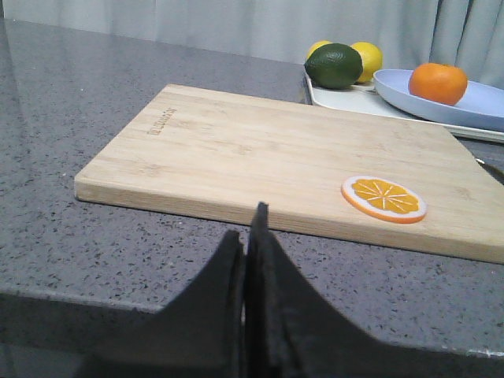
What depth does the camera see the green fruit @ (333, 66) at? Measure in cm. 56.5
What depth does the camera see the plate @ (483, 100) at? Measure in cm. 61.4
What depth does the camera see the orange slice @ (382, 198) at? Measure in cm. 27.1
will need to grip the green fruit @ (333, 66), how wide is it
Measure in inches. 3.0
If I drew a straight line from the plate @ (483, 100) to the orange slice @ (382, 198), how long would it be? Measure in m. 0.458
